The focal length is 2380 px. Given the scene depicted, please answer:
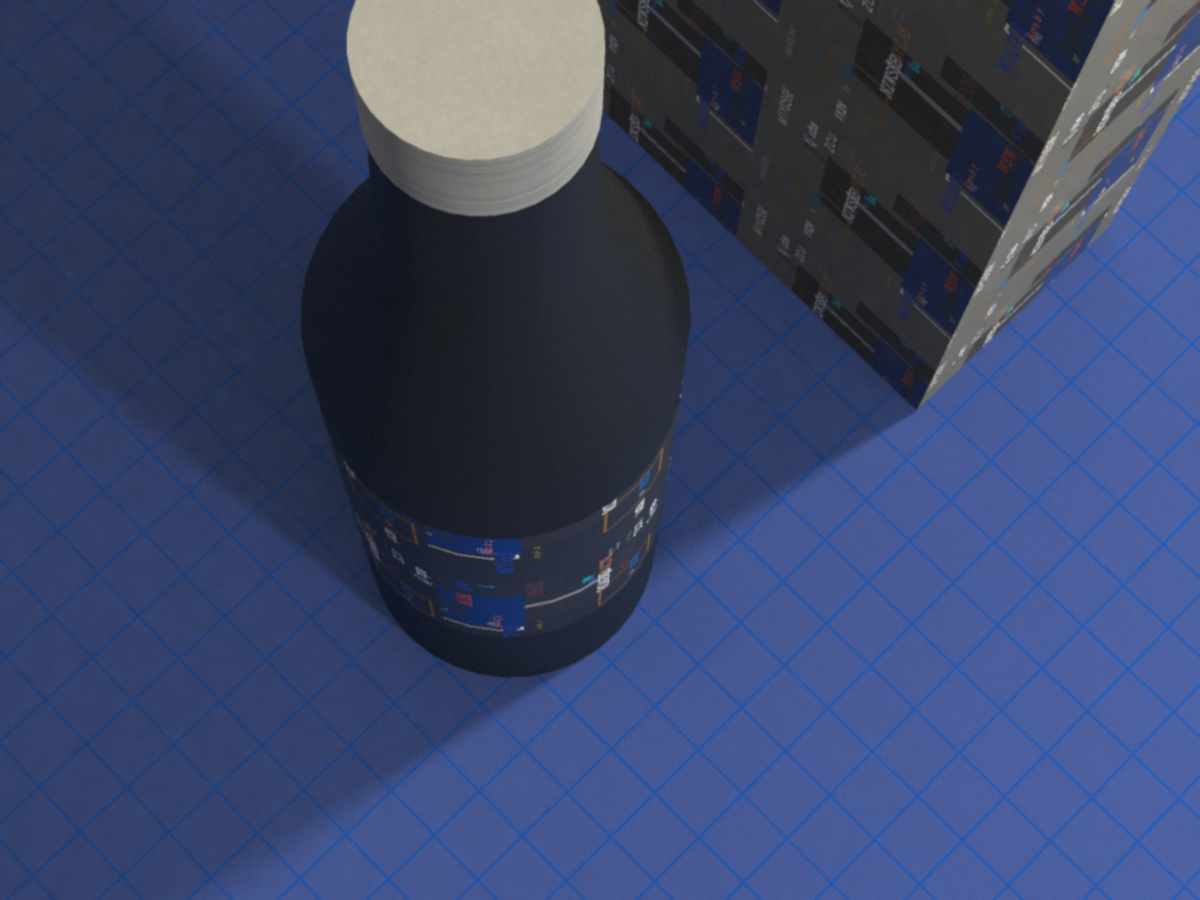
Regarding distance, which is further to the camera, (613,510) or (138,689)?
(138,689)

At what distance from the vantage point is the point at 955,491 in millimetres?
502

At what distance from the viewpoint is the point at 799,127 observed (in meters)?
0.445

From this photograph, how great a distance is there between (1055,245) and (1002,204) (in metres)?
0.077

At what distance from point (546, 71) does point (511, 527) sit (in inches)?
4.43

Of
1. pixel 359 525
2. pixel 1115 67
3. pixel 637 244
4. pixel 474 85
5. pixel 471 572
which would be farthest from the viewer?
pixel 359 525

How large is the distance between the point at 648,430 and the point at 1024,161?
0.256 ft

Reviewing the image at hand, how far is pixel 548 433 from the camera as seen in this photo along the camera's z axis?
1.134 feet

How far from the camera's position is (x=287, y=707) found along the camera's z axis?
0.487m

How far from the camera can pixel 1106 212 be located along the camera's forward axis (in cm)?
49.7

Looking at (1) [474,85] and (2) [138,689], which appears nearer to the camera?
(1) [474,85]

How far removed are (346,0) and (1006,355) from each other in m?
0.166

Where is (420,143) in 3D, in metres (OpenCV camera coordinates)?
(-0.021, -0.035, 0.273)

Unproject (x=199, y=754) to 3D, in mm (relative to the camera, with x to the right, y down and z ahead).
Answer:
(-81, 62, 484)

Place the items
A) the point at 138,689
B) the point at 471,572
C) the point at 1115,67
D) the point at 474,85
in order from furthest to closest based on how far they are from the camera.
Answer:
the point at 138,689, the point at 471,572, the point at 1115,67, the point at 474,85

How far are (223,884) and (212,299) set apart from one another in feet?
0.409

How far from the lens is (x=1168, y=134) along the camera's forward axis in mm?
526

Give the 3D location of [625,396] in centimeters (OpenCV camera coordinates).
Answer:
(0.4, -0.8, 35.0)

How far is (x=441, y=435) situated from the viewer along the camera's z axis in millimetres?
345

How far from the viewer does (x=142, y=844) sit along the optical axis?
0.478m

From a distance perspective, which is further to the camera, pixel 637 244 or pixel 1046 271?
pixel 1046 271

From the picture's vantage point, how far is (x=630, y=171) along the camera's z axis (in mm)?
522

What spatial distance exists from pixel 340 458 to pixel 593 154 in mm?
106
